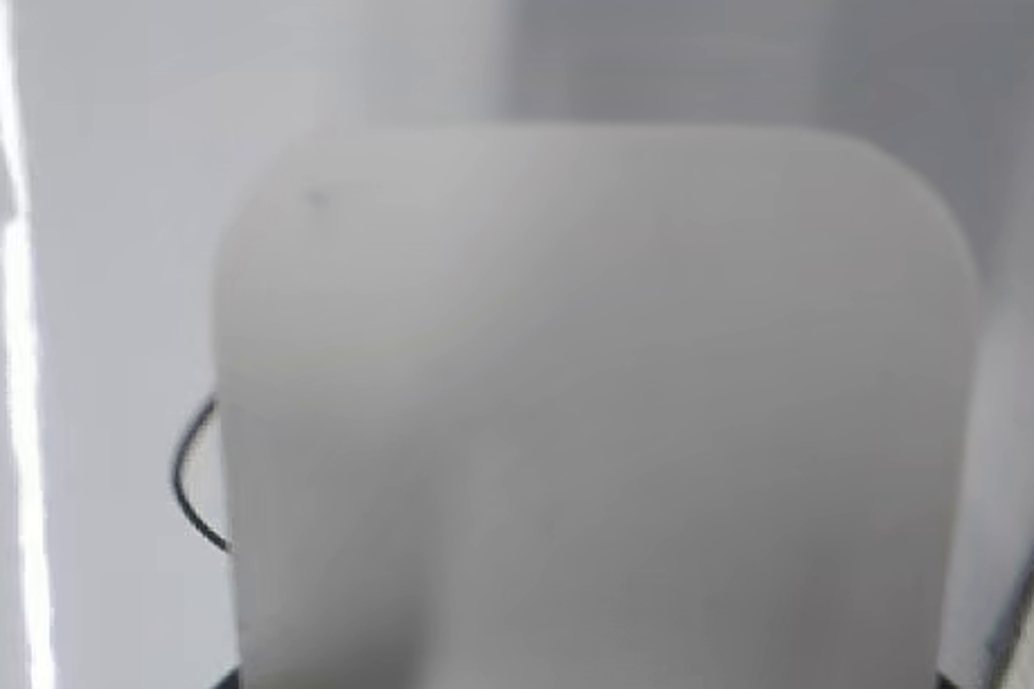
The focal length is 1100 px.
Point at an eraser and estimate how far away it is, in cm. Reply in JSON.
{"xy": [591, 401], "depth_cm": 9.0}
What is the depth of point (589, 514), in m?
0.093
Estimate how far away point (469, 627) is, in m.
0.097
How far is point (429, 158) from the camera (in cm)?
8.6
